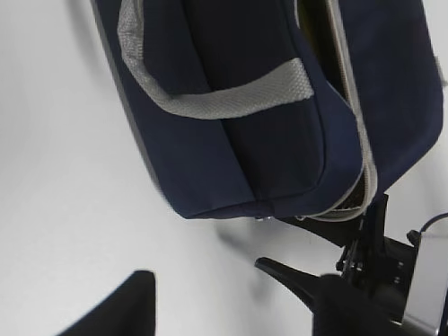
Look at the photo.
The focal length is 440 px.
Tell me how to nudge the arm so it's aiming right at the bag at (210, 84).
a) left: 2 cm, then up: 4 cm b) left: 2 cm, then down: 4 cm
a) left: 2 cm, then up: 4 cm

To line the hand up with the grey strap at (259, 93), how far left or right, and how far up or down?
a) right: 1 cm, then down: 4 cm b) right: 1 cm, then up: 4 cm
b) right: 1 cm, then up: 4 cm

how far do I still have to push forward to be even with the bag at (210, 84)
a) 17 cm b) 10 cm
a) 17 cm

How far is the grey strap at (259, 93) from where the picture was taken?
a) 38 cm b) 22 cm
b) 22 cm

